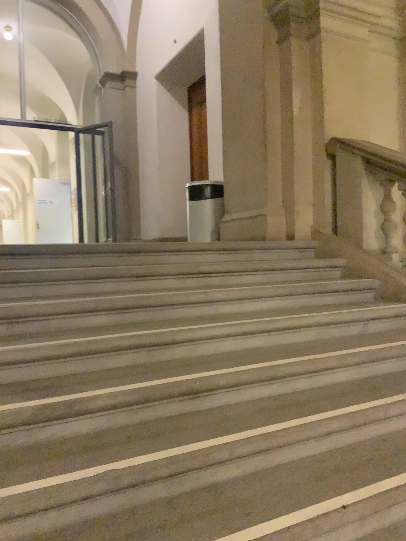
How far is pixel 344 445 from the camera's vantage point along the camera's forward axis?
190 centimetres

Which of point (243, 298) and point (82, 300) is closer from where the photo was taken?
point (82, 300)

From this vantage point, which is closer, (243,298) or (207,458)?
(207,458)

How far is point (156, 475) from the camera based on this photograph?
152cm

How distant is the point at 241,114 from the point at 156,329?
2.67 meters

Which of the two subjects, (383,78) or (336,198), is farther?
(383,78)

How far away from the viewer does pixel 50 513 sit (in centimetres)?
138

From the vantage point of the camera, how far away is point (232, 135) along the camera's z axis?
14.2 ft

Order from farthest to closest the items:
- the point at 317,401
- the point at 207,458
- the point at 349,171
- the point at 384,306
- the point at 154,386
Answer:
the point at 349,171, the point at 384,306, the point at 317,401, the point at 154,386, the point at 207,458

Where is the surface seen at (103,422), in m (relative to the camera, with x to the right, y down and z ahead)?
(-0.38, 0.61, 1.74)

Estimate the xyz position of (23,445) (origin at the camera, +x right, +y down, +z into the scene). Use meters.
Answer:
(-0.63, 0.64, 1.59)

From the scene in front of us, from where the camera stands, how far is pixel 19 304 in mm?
2250

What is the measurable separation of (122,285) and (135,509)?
4.67 ft

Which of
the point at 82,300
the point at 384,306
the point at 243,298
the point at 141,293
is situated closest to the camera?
the point at 82,300

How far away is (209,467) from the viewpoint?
5.48ft

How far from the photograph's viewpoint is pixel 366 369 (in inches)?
94.0

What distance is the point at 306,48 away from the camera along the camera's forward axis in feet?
12.6

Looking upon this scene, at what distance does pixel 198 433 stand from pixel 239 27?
12.4ft

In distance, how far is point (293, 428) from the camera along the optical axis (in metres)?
1.79

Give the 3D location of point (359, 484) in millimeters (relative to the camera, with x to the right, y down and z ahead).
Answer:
(569, 794, 1629)

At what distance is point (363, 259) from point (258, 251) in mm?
788

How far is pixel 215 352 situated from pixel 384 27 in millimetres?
3647

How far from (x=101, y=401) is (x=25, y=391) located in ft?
1.02
